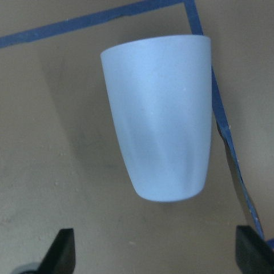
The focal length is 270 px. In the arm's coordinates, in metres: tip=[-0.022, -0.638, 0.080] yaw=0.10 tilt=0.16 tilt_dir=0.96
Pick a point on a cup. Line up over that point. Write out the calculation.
Cup: at (158, 114)
Spot straight below the gripper: (139, 204)
Gap right in the picture ≈ 0.007 m
Gap up in the picture ≈ 0.073 m
Picture right, in the arm's axes = (cos(yaw), sin(yaw)) = (cos(0.10), sin(0.10)) = (0.995, 0.100)
Picture up, in the arm's axes = (-sin(yaw), cos(yaw)) = (-0.100, 0.995)
Move = gap right · picture right + gap up · picture up = 0.007 · (0.995, 0.100) + 0.073 · (-0.100, 0.995) = (0.000, 0.073) m
Target = tip + move = (-0.022, -0.638) + (0.000, 0.073) = (-0.022, -0.565) m
Length of the move = √(0.000² + 0.073²) = 0.073 m
Lined up to begin with (within 0.02 m)? 0.073 ≥ 0.02, so no
